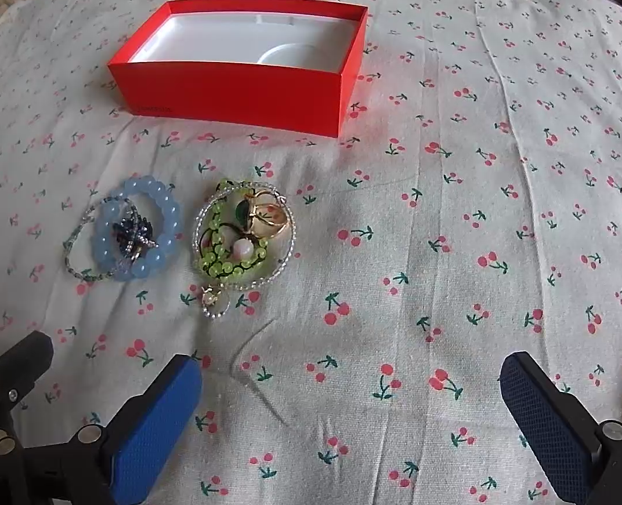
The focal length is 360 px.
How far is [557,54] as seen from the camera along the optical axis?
284 millimetres

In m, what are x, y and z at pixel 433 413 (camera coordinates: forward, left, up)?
(0.142, -0.053, -0.073)

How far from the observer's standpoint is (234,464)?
5.24 inches

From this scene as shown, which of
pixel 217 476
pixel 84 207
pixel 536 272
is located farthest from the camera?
pixel 84 207

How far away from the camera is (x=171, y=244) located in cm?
19.7

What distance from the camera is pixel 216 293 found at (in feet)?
0.60

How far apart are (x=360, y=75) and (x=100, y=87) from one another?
0.24 meters

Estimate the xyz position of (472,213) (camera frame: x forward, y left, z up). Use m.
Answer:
(0.196, -0.095, 0.024)

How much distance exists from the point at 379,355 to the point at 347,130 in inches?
5.99

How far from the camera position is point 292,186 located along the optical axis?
210mm

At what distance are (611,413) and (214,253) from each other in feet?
0.80

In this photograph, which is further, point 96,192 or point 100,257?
point 96,192

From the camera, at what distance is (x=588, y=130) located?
0.757ft

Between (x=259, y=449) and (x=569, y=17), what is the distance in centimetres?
53.9

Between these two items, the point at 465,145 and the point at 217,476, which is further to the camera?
the point at 465,145

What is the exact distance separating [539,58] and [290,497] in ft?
1.40

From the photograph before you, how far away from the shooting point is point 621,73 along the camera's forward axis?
0.27 m

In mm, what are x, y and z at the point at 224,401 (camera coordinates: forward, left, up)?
(148, 40, -66)

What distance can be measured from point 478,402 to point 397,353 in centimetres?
4.7

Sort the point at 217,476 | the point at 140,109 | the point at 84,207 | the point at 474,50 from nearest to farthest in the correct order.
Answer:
the point at 217,476 < the point at 84,207 < the point at 140,109 < the point at 474,50

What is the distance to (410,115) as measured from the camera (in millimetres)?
237

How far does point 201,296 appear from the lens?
0.18 m

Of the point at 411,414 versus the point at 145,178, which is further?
the point at 145,178
